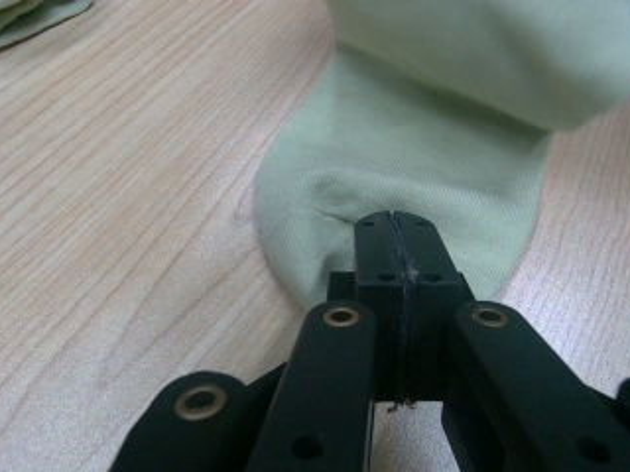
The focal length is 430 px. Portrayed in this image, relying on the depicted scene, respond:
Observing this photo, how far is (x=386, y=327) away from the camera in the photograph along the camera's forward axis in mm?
75

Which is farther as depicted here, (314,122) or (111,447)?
(314,122)

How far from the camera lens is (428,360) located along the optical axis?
7.5cm

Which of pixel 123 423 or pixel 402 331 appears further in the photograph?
pixel 123 423

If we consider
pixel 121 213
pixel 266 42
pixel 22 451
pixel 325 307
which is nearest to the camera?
pixel 325 307

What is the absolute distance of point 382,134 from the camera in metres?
0.119

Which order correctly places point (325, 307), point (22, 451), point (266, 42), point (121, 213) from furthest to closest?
point (266, 42), point (121, 213), point (22, 451), point (325, 307)

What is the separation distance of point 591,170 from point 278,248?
0.103 m

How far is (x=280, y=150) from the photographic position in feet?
0.411

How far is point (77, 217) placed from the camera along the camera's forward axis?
12.0cm

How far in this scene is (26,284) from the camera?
0.111m

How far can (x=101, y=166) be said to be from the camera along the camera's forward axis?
12.9 cm

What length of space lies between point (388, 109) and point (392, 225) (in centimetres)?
4.6

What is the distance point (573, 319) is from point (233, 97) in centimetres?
12.1

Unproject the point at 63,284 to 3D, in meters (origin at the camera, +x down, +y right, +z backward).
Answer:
(0.012, -0.062, -0.111)

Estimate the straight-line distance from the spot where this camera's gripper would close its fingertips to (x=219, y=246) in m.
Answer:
0.045

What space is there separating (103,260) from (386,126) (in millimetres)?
84

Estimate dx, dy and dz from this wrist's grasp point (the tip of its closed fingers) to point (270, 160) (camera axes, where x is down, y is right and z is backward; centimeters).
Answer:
(-3.0, -3.2, -1.4)

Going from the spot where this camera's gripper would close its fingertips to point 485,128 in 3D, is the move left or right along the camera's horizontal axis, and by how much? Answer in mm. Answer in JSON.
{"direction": "right", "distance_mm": 33}

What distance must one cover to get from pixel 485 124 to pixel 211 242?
88 millimetres

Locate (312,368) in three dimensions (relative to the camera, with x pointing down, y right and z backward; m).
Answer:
(0.018, 0.000, -0.059)

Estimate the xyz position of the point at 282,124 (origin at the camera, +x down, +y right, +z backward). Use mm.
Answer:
(-35, -10, -136)

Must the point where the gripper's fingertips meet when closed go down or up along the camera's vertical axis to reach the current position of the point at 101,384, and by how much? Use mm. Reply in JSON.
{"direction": "down", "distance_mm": 26}

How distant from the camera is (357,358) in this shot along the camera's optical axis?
6.1cm

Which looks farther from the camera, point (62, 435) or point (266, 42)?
point (266, 42)

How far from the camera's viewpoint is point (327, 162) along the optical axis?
0.360 feet

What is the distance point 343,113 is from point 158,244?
6.4 cm
